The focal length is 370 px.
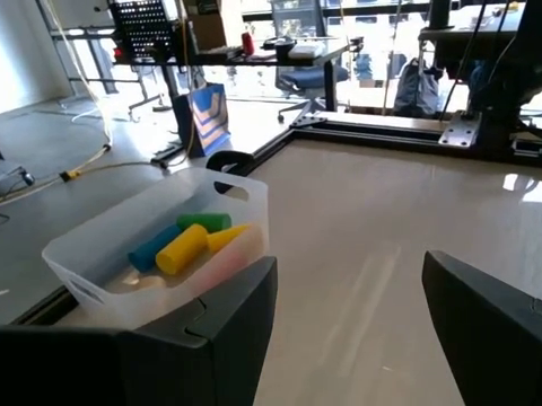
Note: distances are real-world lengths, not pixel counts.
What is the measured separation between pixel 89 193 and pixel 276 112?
178.8cm

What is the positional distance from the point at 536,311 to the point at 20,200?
3.158m

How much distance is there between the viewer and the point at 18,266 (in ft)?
6.536

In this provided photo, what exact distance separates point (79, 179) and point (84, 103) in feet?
7.511

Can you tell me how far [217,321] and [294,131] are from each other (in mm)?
686

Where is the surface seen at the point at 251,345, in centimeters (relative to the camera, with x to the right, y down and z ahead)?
(-0.4, 3.0, 7.7)

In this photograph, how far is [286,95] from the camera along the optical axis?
3.519 metres

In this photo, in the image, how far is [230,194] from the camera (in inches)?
18.36

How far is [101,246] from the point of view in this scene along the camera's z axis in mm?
404

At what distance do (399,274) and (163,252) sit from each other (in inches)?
9.90

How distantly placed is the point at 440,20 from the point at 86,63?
15.104ft

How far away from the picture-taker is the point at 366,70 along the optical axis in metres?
3.305

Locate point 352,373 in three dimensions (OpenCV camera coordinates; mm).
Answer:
(66, 138, 287)

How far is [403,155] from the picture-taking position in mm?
609

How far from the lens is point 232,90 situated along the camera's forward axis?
12.092 feet

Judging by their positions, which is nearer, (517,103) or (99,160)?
(517,103)

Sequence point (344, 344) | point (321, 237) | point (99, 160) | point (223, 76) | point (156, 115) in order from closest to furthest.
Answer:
point (344, 344)
point (321, 237)
point (99, 160)
point (223, 76)
point (156, 115)

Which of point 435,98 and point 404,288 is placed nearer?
point 404,288

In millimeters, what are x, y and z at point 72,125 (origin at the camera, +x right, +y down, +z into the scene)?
(-2096, -824, 4088)

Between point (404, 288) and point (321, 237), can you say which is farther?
point (321, 237)

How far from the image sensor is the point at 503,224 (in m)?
0.415

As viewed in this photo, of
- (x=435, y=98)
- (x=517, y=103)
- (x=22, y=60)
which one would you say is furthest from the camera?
(x=22, y=60)

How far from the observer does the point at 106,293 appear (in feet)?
0.950
